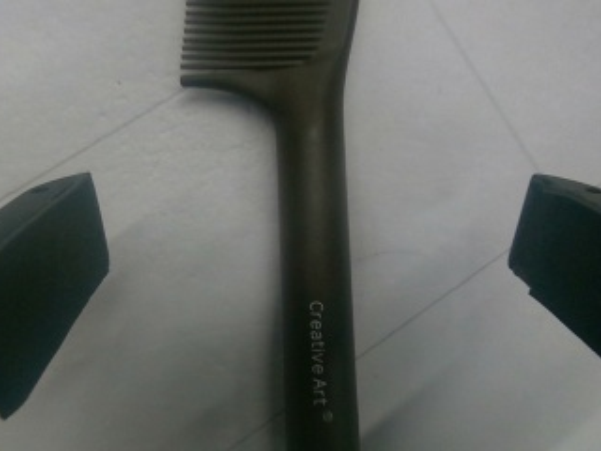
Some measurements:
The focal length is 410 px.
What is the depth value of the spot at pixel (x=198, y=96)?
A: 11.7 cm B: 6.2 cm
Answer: A
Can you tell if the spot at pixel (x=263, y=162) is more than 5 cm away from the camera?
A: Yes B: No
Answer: A
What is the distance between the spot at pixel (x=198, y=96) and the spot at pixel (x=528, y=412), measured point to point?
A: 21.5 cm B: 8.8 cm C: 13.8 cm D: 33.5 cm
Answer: C
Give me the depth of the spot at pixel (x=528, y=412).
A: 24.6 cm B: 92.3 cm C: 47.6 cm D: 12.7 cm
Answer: D
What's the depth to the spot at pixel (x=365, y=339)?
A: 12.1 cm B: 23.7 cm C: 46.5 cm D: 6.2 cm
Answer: A
